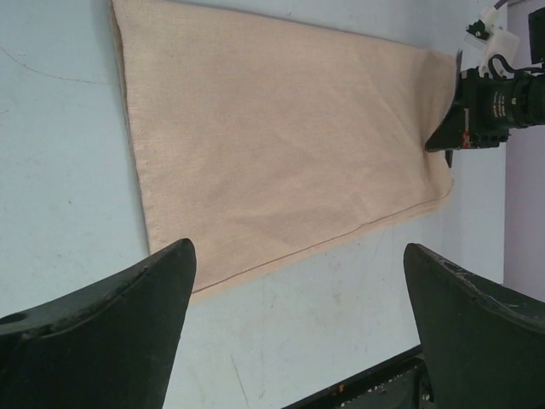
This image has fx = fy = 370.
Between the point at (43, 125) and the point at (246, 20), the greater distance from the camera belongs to the point at (246, 20).
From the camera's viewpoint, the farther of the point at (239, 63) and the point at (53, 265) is the point at (239, 63).
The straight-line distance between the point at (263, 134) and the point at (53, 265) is 208 mm.
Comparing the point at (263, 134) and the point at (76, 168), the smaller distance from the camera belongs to the point at (76, 168).
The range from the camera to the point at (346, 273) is 447 mm.
